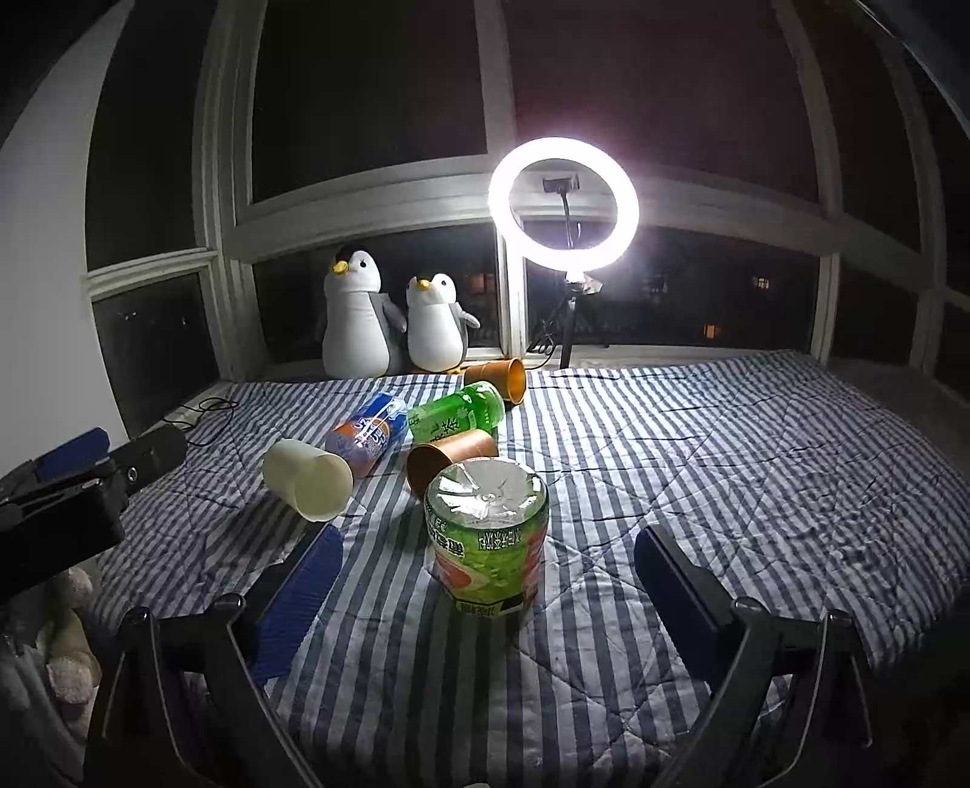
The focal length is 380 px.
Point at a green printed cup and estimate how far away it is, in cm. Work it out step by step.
Pixel: (486, 507)
Edges: (430, 537), (544, 537)
Span in pixels = 544 - 430 = 114 px
Real span ~ 7.5 cm
Distance = focal length * real span / span in pixels = 380 * 7.5 / 114 = 25.0 cm
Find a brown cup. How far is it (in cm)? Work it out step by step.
Pixel: (429, 458)
Edges: (407, 478), (488, 433)
Span in pixels = sqrt((488 - 407)**2 + (478 - 433)**2) = 93 px
Real span ~ 10.1 cm
Distance = focal length * real span / span in pixels = 380 * 10.1 / 93 = 41.3 cm
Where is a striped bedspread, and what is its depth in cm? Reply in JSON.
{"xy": [779, 477], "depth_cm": 36.0}
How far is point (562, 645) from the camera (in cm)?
23.1
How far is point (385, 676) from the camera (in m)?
0.21
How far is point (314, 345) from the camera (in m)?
0.90
